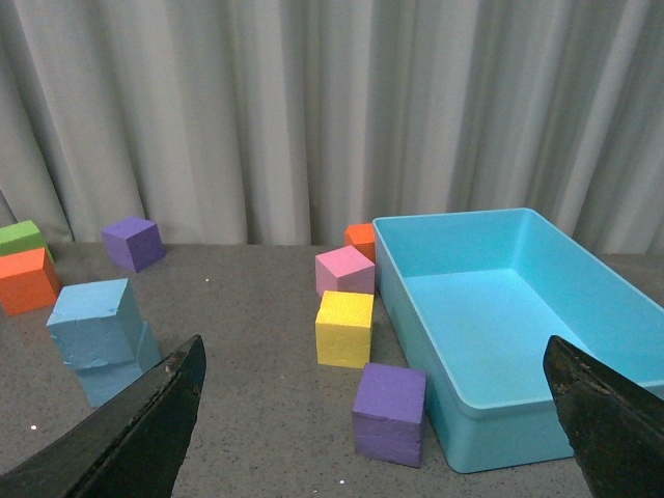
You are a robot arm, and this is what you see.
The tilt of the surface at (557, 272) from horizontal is 88°.
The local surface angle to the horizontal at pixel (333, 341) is 88°.
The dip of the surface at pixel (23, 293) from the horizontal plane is 89°.
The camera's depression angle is 29°.
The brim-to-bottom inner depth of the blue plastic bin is 98 mm.
